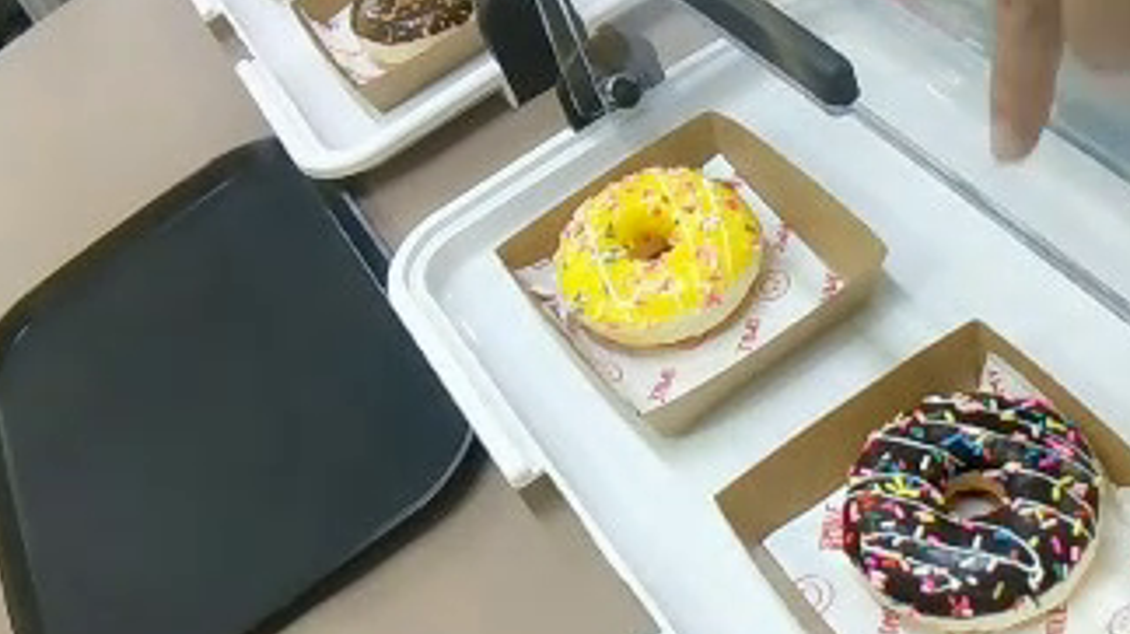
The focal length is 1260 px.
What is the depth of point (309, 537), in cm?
55.5
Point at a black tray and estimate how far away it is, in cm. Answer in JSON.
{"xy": [218, 422], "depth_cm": 62.0}
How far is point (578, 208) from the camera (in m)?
0.585
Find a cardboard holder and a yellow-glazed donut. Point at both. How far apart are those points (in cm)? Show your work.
Cardboard holder: pixel (708, 138), depth ≈ 61.3 cm
Yellow-glazed donut: pixel (659, 253), depth ≈ 57.0 cm
Difference across the image ≈ 6.5 cm
Depth difference = 61.3 - 57.0 = 4.3 cm
Straight-line distance = √(difference across the image² + depth difference²) = √(6.5² + 4.3²) = 7.8 cm
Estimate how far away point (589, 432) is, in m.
0.540
